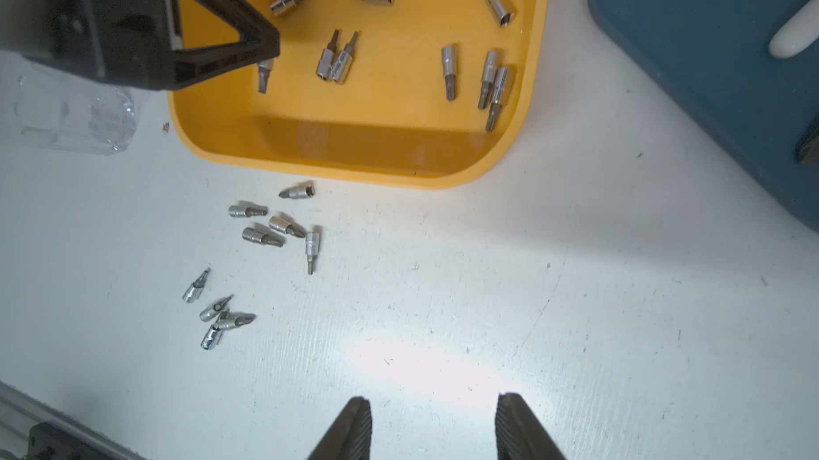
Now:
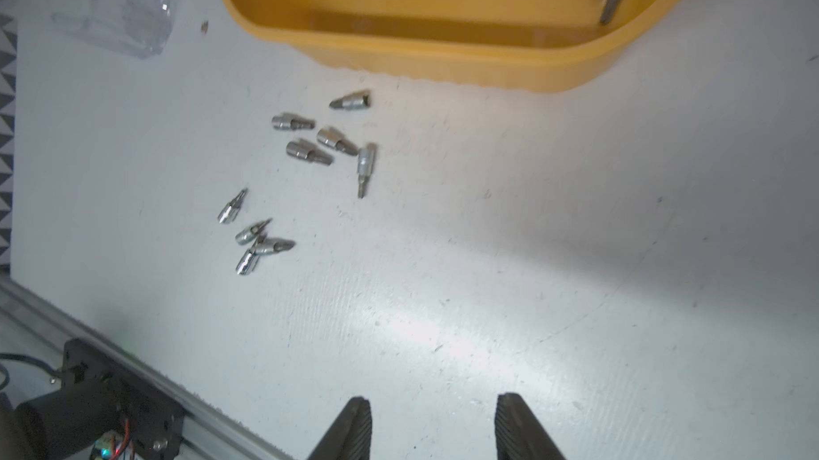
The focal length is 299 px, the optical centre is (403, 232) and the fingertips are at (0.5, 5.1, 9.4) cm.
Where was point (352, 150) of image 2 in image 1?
[300, 233]
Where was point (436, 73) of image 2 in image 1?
[365, 180]
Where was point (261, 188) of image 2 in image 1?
[222, 268]
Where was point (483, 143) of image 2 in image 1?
[409, 223]
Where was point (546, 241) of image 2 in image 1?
[467, 303]
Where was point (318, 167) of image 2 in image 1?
[272, 248]
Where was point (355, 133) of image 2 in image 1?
[303, 217]
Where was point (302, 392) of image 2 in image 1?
[269, 456]
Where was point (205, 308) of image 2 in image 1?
[173, 383]
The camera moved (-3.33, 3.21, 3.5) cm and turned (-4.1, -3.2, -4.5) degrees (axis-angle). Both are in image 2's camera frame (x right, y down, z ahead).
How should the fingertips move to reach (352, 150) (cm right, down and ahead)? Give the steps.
In image 1: (300, 233)
Lens distortion: small, but non-square pixels can throw off triangulation
Depth ~ 21.3 cm
Right of the camera ~ -3.6 cm
Down from the camera ~ -5.4 cm
Offset = (right, down, depth) - fingertips = (-3.6, -5.4, 21.3) - (0.5, 5.1, 9.4) = (-4.1, -10.5, 11.9) cm
Is that point where the fingertips would close? no
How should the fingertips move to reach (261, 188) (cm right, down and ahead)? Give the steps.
In image 1: (222, 268)
Lens distortion: small, but non-square pixels can throw off triangulation
Depth ~ 24.4 cm
Right of the camera ~ -11.6 cm
Down from the camera ~ -3.3 cm
Offset = (right, down, depth) - fingertips = (-11.6, -3.3, 24.4) - (0.5, 5.1, 9.4) = (-12.1, -8.4, 15.0) cm
Is that point where the fingertips would close? no
